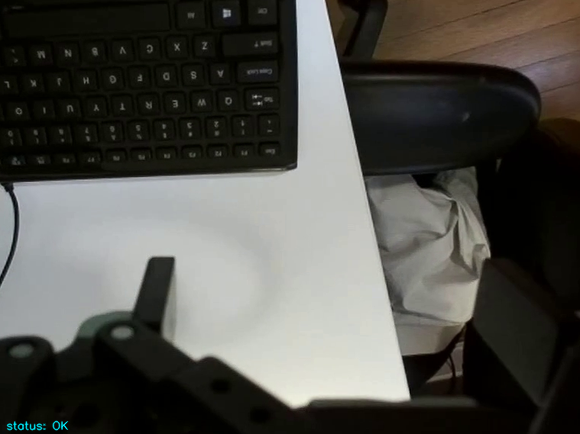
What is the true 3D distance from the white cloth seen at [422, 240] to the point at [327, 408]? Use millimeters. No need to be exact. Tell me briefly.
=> Best guess: 597 millimetres.
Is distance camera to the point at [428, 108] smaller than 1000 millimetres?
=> Yes
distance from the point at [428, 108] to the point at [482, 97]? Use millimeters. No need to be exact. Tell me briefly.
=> approx 46 millimetres
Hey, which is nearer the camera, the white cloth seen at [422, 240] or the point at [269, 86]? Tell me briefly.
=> The point at [269, 86], I think.
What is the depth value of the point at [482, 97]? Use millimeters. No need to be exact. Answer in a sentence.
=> The depth is 493 millimetres.
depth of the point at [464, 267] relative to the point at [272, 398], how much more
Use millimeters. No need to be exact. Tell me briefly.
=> About 616 millimetres.
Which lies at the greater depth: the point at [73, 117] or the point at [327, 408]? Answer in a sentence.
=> My answer is the point at [73, 117].
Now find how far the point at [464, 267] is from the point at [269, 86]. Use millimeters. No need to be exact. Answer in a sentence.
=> I'd say 411 millimetres.
